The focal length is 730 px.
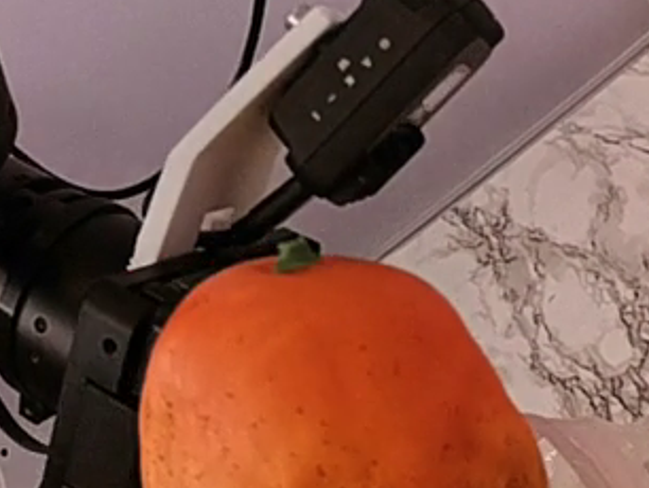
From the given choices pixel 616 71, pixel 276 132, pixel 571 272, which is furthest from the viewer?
pixel 616 71

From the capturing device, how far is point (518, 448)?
0.086m

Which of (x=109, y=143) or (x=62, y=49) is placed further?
(x=109, y=143)

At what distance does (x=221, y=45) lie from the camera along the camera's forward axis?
634 mm

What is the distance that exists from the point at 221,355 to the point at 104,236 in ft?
0.361

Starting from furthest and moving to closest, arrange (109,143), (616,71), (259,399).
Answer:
(616,71) > (109,143) > (259,399)

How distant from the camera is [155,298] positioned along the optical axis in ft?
0.458

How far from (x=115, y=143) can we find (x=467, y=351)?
60.1 cm

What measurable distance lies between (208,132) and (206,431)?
87 millimetres

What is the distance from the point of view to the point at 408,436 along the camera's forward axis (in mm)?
79

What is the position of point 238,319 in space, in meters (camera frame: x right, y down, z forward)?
(-0.010, 0.009, 0.085)

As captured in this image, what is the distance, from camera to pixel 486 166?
718 mm

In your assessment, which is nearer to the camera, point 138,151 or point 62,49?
point 62,49

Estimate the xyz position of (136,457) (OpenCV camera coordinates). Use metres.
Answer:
(-0.037, 0.043, 0.139)

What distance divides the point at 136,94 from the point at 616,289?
17.16 inches

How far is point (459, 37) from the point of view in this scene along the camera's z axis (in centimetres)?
14.3

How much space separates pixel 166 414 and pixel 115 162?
0.599m

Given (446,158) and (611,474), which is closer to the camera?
(611,474)

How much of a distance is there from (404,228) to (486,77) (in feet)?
0.576

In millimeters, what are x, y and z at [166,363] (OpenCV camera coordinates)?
(-19, 15, 87)

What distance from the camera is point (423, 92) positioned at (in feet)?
0.482

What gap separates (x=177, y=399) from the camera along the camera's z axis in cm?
8.3

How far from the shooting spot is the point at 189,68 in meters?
0.634
